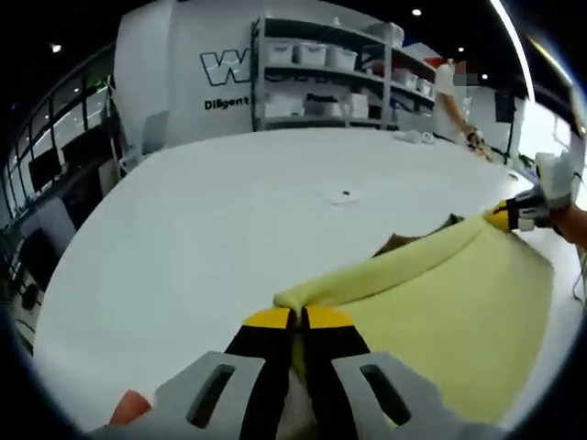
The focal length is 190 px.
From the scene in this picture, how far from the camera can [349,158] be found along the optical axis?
41.5 cm

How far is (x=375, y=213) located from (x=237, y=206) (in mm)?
172

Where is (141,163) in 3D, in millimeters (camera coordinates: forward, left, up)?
(491, 538, 194)

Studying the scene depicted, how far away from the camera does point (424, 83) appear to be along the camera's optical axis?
72.52 inches

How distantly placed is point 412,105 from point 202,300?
393.9cm

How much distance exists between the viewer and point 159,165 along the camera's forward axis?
1.427 ft

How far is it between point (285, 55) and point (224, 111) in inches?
38.24

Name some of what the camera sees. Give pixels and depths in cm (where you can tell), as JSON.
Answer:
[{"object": "pale yellow garment", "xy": [431, 293], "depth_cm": 12.5}, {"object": "person", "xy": [454, 96]}, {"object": "white table", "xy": [202, 220], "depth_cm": 21.3}]

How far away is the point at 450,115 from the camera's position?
37.72 inches

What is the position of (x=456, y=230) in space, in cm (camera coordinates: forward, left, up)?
(16.9, -18.1, -1.2)

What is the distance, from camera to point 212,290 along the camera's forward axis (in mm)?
136

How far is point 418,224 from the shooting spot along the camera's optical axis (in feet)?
0.679

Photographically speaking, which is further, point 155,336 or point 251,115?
point 251,115

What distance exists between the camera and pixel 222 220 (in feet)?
0.699

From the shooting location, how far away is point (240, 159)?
404 mm

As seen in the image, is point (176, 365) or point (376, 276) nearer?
point (176, 365)

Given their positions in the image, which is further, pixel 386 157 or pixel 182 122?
pixel 182 122

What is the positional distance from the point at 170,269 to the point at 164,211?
0.407 ft
